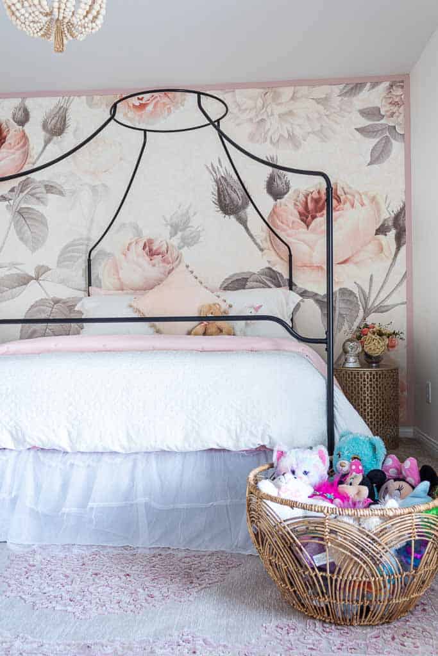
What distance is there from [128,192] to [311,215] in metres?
1.21

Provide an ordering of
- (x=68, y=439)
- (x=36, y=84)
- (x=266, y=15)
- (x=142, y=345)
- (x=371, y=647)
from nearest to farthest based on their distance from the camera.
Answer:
(x=371, y=647)
(x=68, y=439)
(x=142, y=345)
(x=266, y=15)
(x=36, y=84)

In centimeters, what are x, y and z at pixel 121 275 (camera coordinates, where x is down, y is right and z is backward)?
(-34, -64, -398)

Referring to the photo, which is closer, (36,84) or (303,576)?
(303,576)

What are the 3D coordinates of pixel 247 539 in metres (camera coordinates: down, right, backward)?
(0.71, 0.09, -2.03)

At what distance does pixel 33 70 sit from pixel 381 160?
7.33 ft

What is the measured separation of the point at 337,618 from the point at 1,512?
122cm

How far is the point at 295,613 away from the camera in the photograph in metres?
1.62

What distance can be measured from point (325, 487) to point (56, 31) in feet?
5.44

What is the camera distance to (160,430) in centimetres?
202

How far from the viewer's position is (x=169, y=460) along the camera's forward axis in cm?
208

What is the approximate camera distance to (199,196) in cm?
396

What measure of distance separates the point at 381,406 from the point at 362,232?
3.78 ft

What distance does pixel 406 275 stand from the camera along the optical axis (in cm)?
386

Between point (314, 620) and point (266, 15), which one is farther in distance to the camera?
point (266, 15)

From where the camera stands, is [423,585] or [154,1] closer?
[423,585]

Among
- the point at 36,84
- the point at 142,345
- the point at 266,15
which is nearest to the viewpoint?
the point at 142,345

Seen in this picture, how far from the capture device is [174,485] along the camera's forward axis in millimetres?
2066

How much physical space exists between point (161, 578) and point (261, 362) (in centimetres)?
76

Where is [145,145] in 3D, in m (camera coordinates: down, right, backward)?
(-1.20, -0.48, -3.98)

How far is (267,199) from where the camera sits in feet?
12.9

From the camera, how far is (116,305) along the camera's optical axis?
3486 mm

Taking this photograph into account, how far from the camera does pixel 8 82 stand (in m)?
3.88
